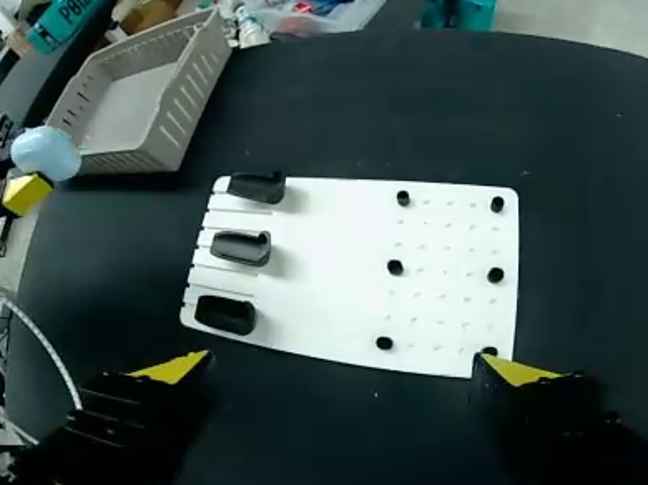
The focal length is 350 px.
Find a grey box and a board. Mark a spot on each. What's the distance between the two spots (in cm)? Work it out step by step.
Grey box: pixel (138, 92), depth ≈ 49.9 cm
Board: pixel (437, 294), depth ≈ 26.6 cm
Offset in the image plane ≈ 51.9 cm
Depth offset = 49.9 - 26.6 = 23.3 cm
Distance = √(offset in the image plane² + depth offset²) = √(51.9² + 23.3²) = 56.9 cm
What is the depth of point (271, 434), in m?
0.261
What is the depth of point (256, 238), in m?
0.292
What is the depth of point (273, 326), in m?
0.289
